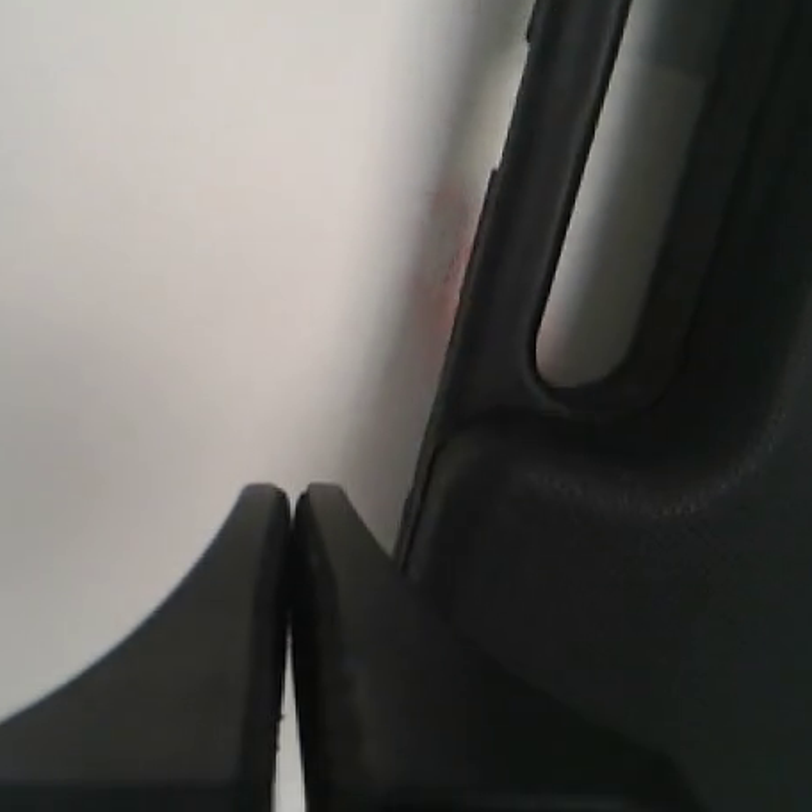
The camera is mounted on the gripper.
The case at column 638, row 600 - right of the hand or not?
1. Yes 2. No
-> 1.
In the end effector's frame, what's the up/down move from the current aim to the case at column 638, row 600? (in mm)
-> down by 19 millimetres
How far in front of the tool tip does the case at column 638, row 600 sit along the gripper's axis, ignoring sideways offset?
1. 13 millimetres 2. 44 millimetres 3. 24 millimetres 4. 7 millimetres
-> 3.
